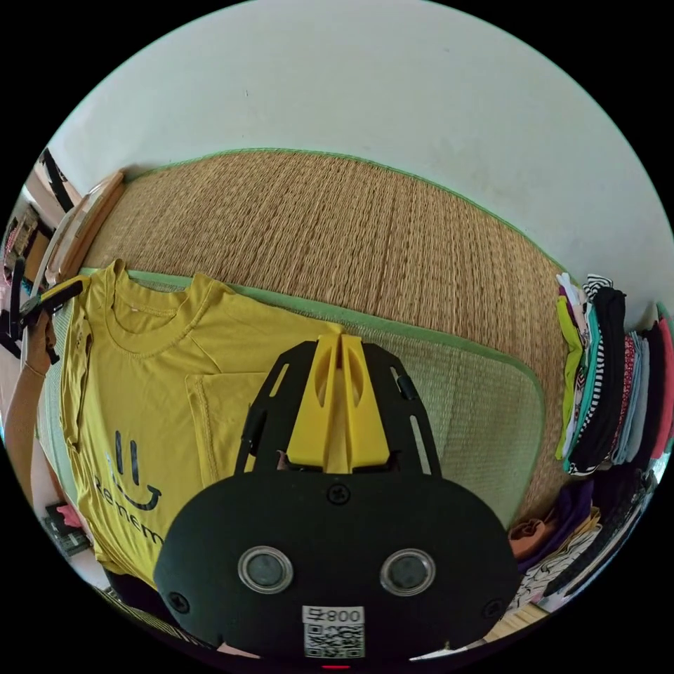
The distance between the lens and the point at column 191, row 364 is 19.0 centimeters.
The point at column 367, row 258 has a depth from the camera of 22.8 centimeters.
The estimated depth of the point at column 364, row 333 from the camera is 21.2 centimeters.
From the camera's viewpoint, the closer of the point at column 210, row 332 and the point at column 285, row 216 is the point at column 210, row 332.
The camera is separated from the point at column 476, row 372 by 21.4 centimeters.
